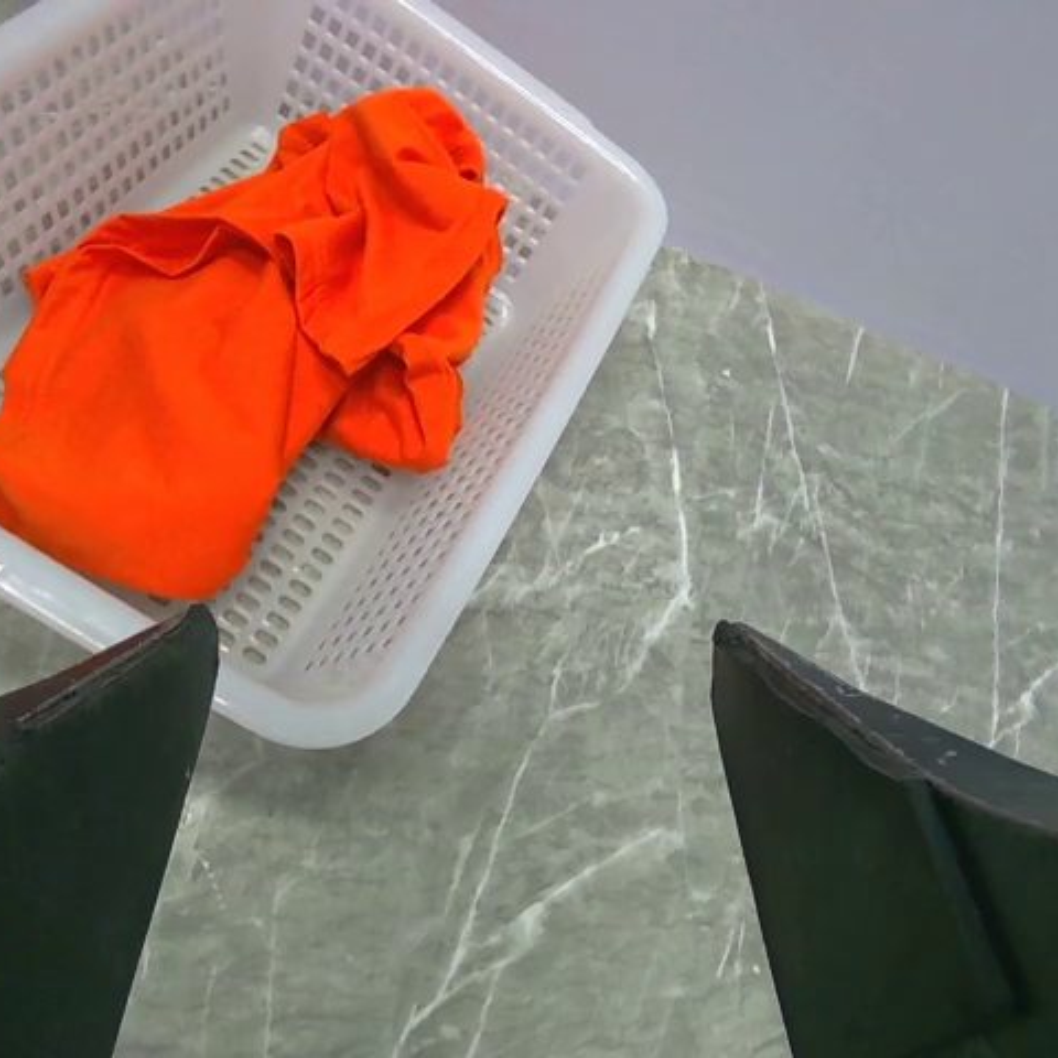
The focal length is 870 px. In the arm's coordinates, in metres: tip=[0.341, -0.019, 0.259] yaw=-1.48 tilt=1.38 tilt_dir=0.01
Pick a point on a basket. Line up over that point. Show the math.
Basket: at (89, 111)
Where the gripper would land: (246, 832)
Error right in the picture ≈ -0.121 m
Error up in the picture ≈ 0.283 m
Picture right, in the arm's axes = (cos(yaw), sin(yaw)) = (cos(-1.48), sin(-1.48)) = (0.091, -0.996)
Picture up, in the arm's axes = (-sin(yaw), cos(yaw)) = (0.996, 0.091)
Move = error right · picture right + error up · picture up = -0.121 · (0.091, -0.996) + 0.283 · (0.996, 0.091) = (0.271, 0.146) m
New position = tip + move = (0.341, -0.019) + (0.271, 0.146) = (0.612, 0.127) m
Length of the move = √(0.271² + 0.146²) = 0.308 m
Lined up already (within 0.02 m)? 0.308 ≥ 0.02, so no
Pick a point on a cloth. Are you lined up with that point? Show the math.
Cloth: at (281, 309)
Where the gripper would land: (246, 832)
Error right in the picture ≈ -0.025 m, after correcting for the viewing angle (in raw pixels, the point is right of the landing spot)
Error up in the picture ≈ 0.207 m
Picture right, in the arm's axes = (cos(yaw), sin(yaw)) = (cos(-1.48), sin(-1.48)) = (0.091, -0.996)
Picture up, in the arm's axes = (-sin(yaw), cos(yaw)) = (0.996, 0.091)
Move = error right · picture right + error up · picture up = -0.025 · (0.091, -0.996) + 0.207 · (0.996, 0.091) = (0.204, 0.044) m
New position = tip + move = (0.341, -0.019) + (0.204, 0.044) = (0.545, 0.025) m
Length of the move = √(0.204² + 0.044²) = 0.209 m
Lined up (within 0.02 m)? 0.209 ≥ 0.02, so no
